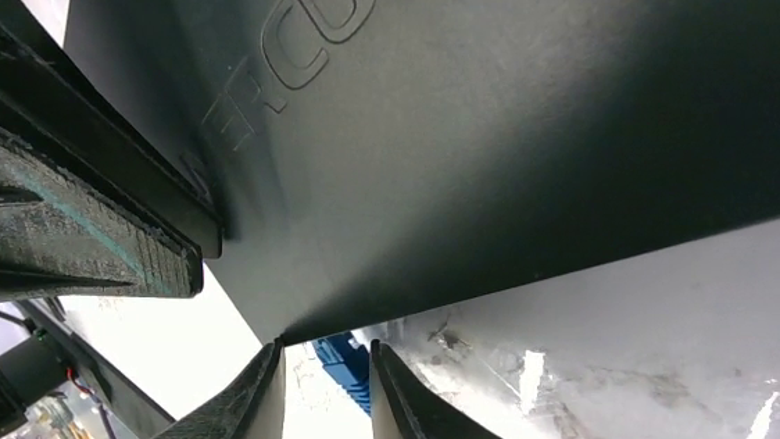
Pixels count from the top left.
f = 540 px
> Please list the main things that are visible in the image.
Dark panel with outlined lettering, black ridged part, blue object, gripper fingers, scuffed pale surface, cables
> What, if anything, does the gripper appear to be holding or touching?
One finger tip appears to meet the lower corner of the large dark panel, although it is unclear whether the gripper is holding anything.
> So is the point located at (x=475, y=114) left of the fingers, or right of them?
Right
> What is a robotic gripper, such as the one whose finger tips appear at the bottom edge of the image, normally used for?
It is normally used for grasping, holding and moving objects.
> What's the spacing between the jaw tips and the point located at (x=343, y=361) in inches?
Around 0.2 inches
